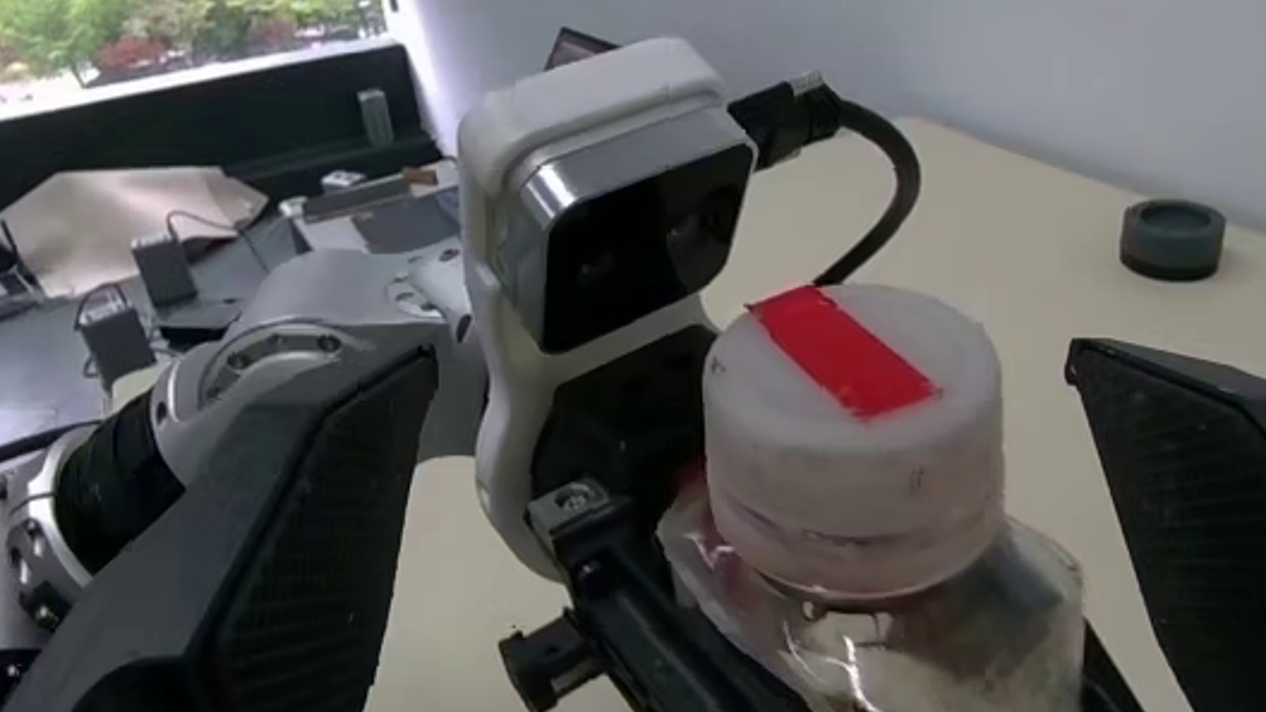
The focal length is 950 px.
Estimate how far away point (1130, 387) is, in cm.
9.1
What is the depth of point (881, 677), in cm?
11.3
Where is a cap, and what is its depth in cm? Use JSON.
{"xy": [854, 396], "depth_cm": 10.7}
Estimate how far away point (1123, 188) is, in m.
0.788
